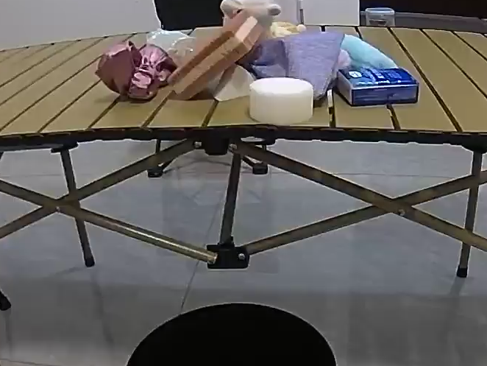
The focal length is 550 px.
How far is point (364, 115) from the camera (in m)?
0.508
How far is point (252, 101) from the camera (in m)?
0.502
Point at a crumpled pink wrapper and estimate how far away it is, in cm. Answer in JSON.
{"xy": [137, 71], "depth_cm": 56.3}
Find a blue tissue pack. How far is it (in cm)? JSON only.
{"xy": [379, 85], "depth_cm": 51.9}
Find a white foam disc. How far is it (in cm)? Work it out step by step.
Pixel: (282, 100)
Opposite edges: (249, 101), (313, 101)
Span in the image = 313 - 249 = 64 px
Physical span ≈ 5.9 cm
Depth = focal length × physical span / span in the image = 550 × 5.9 / 64 = 50.7 cm
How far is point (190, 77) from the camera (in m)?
0.551
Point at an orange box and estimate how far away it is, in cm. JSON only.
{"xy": [218, 60], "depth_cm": 53.1}
